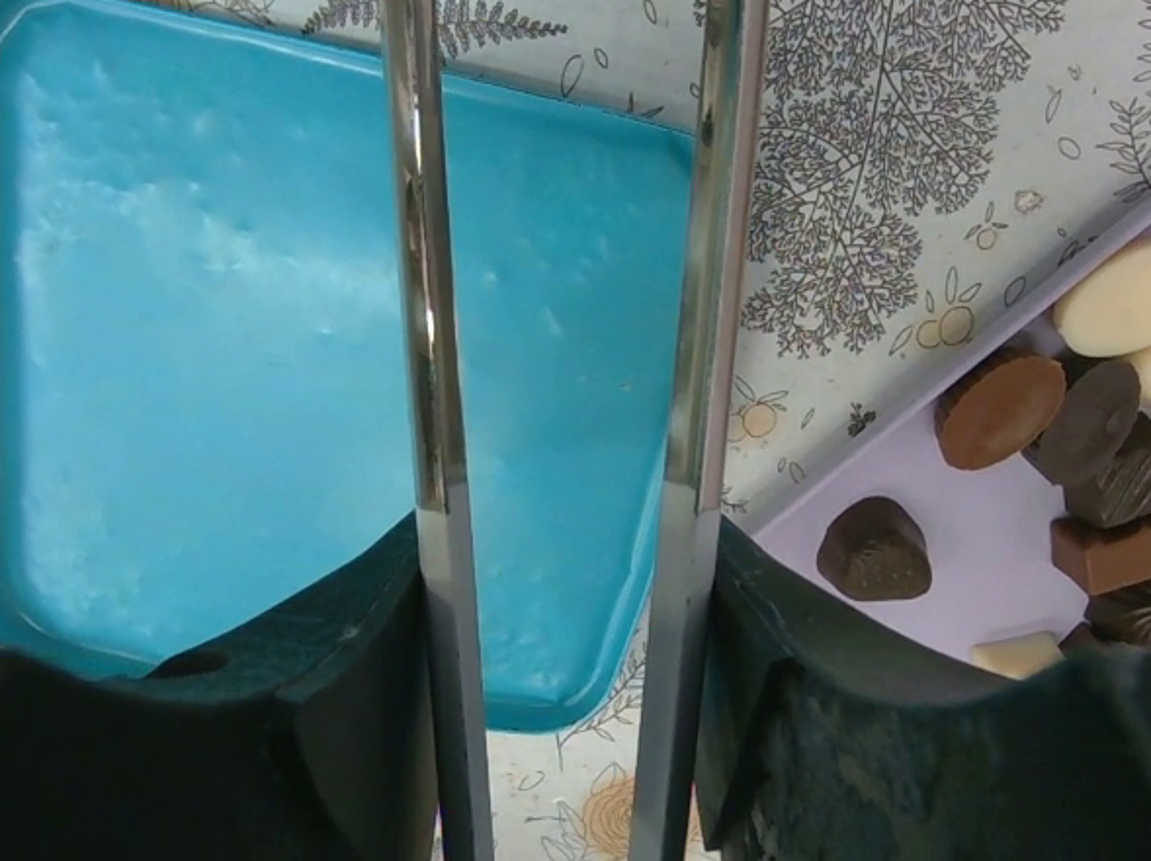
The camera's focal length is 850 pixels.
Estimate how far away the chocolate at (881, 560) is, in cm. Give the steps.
Real size ≈ 3.1 cm
Edge pixels: (838, 517), (917, 596)
Size in the image = √((917 − 838)² + (596 − 517)²) = 112 px
Depth = focal length × real size / size in the image = 850 × 3.1 / 112 = 23.5 cm
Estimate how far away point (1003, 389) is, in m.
0.219
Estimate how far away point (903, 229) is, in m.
0.222
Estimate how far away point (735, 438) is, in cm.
24.2
